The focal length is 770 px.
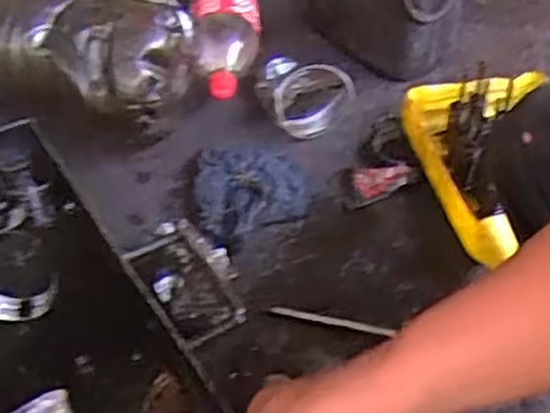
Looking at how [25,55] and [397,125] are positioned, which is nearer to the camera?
[25,55]

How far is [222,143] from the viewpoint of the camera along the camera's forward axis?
91.0 cm

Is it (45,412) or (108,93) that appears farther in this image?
(108,93)

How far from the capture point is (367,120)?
97.5 centimetres

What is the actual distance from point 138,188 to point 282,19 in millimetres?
347

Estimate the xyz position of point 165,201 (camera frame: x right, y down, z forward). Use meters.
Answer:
(-0.121, -0.006, 0.853)

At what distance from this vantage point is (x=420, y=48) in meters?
1.002

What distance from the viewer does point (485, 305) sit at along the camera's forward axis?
37.9cm

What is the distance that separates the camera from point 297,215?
84.5cm

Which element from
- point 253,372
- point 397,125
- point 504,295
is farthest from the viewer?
point 397,125

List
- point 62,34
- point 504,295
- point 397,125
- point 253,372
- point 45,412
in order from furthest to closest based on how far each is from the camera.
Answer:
1. point 397,125
2. point 62,34
3. point 253,372
4. point 45,412
5. point 504,295

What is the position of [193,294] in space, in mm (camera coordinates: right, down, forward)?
(-78, 84, 742)

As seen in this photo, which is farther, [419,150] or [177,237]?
[419,150]

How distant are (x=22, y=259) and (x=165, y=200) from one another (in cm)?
16.5

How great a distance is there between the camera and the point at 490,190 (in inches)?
31.70

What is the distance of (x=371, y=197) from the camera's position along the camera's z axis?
33.88 inches

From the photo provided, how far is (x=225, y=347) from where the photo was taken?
724 mm

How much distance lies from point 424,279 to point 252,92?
33.6 centimetres

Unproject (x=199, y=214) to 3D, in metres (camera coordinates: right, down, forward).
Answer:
(-0.080, 0.009, 0.813)

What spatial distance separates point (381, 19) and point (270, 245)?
48.8 cm

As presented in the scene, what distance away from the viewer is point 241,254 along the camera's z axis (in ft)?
2.635

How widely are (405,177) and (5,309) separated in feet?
1.448

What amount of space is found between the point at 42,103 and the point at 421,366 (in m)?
0.630
